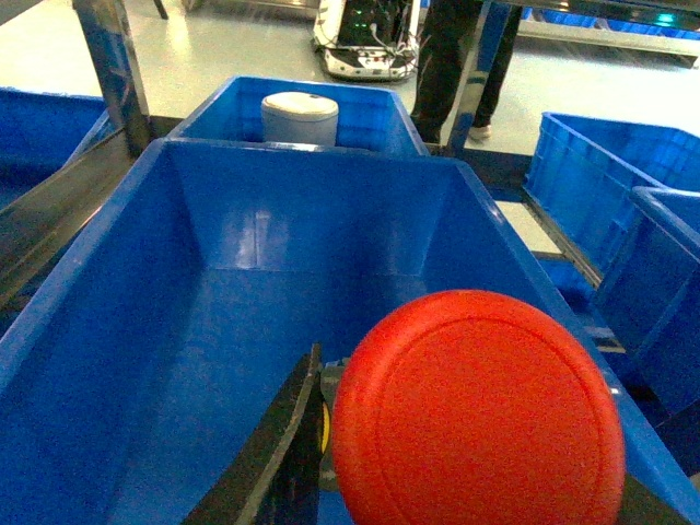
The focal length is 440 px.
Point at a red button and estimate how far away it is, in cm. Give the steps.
Pixel: (478, 410)
Endpoints: (334, 407), (616, 407)
Span in the image = 616 - 334 = 282 px
Actual span: about 4.0 cm
Distance = focal length * actual span / span in the image = 440 * 4.0 / 282 = 6.2 cm
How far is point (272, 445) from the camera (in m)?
0.067
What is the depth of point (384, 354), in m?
0.064
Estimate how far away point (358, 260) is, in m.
0.592
